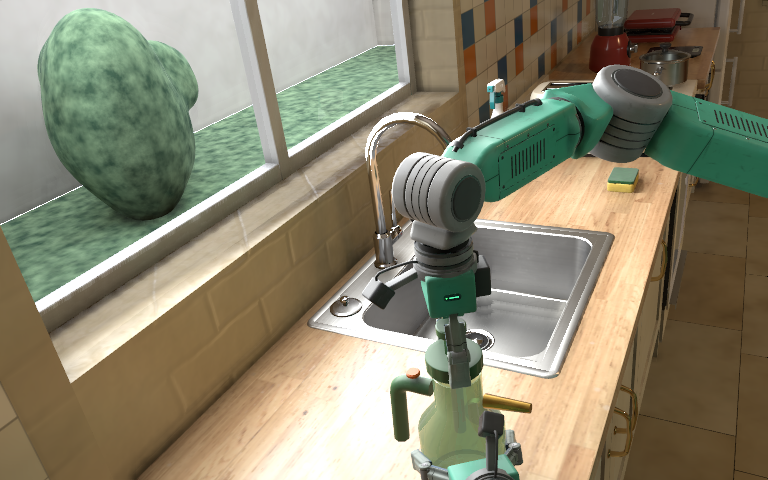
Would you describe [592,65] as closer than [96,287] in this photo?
No

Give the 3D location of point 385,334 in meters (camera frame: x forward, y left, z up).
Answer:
(1.214, -0.003, -0.181)

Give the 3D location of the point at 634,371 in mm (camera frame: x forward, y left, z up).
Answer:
(1699, -670, -352)

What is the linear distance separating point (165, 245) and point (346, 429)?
0.47m

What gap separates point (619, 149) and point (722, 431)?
165.1cm

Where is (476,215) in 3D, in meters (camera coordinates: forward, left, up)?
(0.653, -0.095, 0.025)

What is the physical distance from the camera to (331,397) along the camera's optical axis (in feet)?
3.53

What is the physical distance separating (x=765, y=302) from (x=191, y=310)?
8.177 ft

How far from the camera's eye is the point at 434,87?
194.6cm

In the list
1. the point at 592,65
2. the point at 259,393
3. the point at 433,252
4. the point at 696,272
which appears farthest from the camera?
the point at 696,272

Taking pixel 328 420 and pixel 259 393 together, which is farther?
pixel 259 393

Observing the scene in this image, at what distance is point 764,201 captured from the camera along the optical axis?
3.42 metres

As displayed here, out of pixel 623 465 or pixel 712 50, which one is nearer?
pixel 623 465

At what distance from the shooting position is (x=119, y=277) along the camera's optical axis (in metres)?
1.07

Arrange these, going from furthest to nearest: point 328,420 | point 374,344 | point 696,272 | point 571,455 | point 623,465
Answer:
point 696,272, point 623,465, point 374,344, point 328,420, point 571,455

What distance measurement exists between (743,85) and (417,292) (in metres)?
3.38

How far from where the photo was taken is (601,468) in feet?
4.42

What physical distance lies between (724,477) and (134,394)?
5.783 feet

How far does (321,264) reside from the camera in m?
1.36

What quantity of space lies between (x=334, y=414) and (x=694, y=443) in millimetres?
1513

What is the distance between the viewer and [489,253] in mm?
1586

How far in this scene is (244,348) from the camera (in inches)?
45.73

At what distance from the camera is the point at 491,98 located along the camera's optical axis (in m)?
1.74
